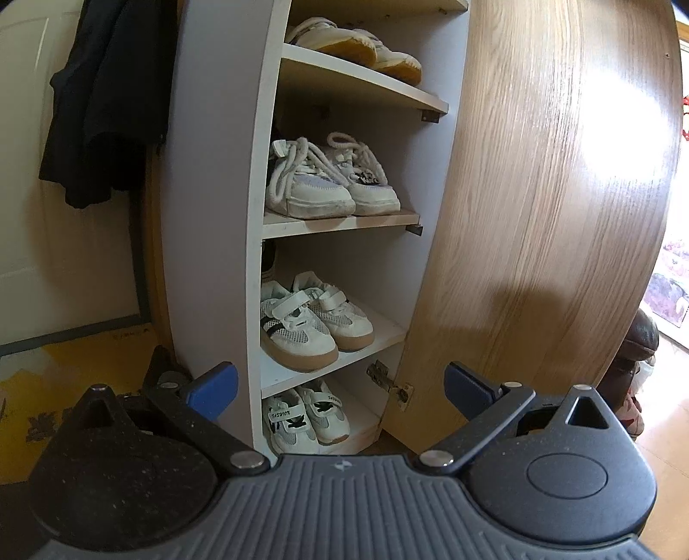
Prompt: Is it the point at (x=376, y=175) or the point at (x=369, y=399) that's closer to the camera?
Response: point at (x=376, y=175)

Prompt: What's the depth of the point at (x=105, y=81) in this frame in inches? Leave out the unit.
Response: 13.3

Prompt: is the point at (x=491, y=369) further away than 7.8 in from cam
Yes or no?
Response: yes

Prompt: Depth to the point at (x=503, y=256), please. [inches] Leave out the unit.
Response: 14.9

